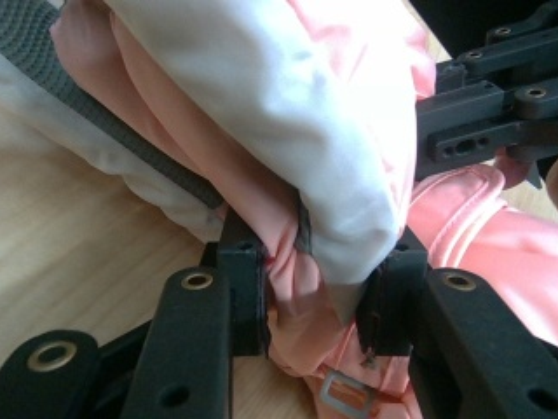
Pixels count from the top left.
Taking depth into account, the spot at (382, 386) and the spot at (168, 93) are 8.6 cm apart.
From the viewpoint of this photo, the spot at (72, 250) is 12.0 cm away.
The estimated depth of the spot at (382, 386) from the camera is 9.7 cm.
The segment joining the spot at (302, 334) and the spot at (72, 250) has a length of 7.9 cm.
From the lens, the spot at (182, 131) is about 7.5 cm away.
